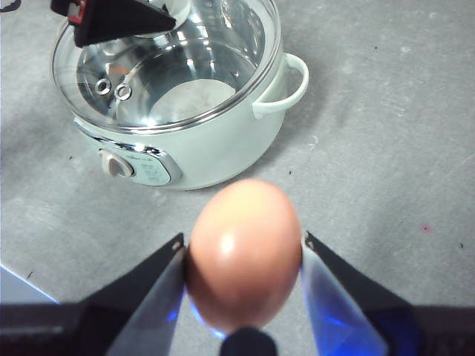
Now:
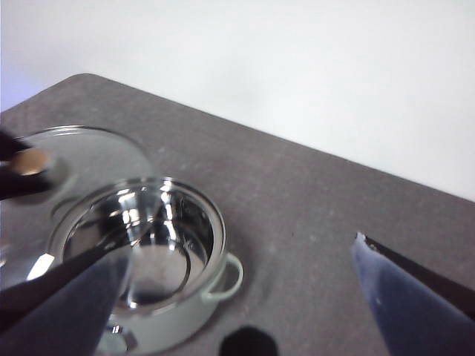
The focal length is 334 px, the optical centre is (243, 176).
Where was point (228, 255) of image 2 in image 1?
[287, 56]
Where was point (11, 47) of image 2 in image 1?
out of view
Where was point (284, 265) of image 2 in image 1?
[365, 86]
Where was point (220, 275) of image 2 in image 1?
[276, 82]
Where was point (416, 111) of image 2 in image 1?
out of view
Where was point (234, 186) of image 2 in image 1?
out of view
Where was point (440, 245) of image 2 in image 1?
out of view
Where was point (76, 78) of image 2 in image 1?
out of view
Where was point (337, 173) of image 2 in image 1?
out of view
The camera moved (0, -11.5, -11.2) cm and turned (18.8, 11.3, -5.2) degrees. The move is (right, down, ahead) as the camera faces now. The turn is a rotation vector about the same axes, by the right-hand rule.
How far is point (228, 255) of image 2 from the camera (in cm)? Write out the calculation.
In image 1: (287, 56)
Lens distortion: small
Corrected for the turn = (287, 56) rotated by (-18.8, -11.3, 5.2) degrees = (225, 172)
Parallax in y = 172 - 255 = -83 px
Pixels from centre = 172 - 176 = -4 px
Depth = (focal length · move down - pixels from centre · move ahead) / parallax = (334 · (-11.5) - (-4) · (-11.2)) / (-83) = (-3841 - 44.8) / (-83) = -3885.8 / (-83) = 46.8 cm
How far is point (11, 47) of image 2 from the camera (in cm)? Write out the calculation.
In image 1: out of view, so can't triangulate
Depth by eye ≈ 102.4 cm
